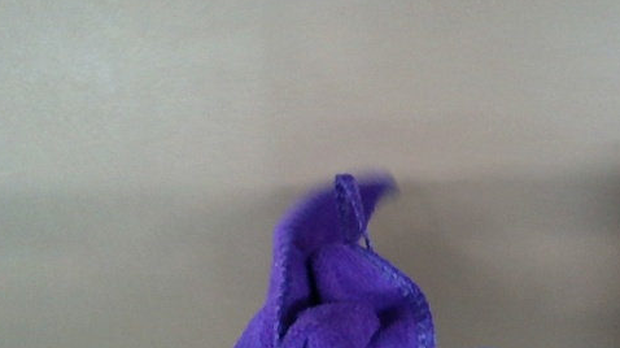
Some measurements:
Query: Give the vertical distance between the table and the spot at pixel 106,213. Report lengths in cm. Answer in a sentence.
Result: Its height is 0.0 cm.
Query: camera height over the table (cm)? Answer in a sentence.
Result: It's 24.3 cm up.
